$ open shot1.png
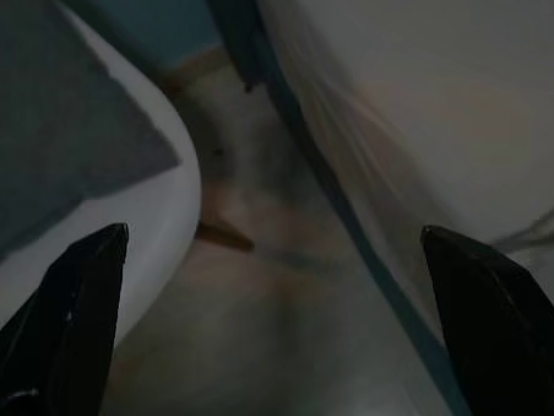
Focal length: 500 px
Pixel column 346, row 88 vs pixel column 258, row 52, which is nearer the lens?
Pixel column 346, row 88.
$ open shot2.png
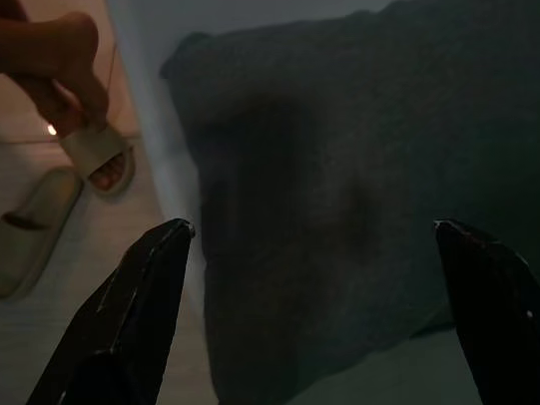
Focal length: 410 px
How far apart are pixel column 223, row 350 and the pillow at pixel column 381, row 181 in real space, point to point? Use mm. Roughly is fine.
136 millimetres.
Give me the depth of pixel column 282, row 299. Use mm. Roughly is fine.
222 millimetres.
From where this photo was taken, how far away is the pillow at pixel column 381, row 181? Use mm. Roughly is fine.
210 millimetres.
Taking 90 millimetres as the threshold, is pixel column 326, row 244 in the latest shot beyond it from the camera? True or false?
True.
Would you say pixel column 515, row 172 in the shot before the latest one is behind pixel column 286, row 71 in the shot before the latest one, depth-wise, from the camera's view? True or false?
False.
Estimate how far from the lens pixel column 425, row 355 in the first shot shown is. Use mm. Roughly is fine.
775 millimetres.
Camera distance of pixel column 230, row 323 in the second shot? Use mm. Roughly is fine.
239 millimetres.
